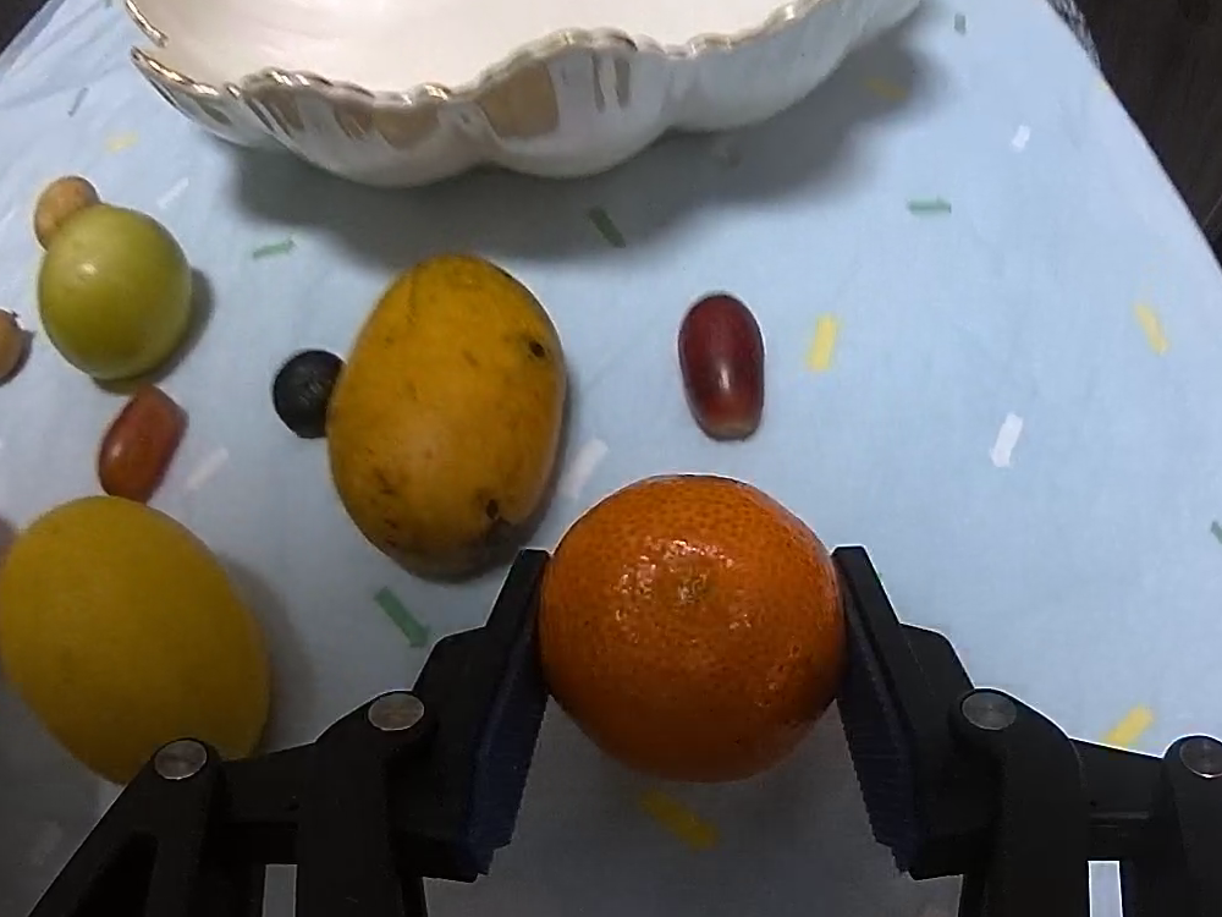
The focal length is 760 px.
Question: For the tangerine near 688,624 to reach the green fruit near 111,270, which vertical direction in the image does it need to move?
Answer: Up

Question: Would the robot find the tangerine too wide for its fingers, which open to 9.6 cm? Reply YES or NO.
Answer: NO

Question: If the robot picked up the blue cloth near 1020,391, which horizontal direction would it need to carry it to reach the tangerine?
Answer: Left

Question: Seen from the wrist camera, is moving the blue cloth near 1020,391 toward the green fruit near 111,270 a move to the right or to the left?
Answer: Left

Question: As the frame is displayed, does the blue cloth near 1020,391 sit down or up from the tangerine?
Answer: Up

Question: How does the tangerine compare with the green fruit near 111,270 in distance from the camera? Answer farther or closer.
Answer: Closer

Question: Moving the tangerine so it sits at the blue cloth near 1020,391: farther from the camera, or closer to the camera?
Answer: Farther

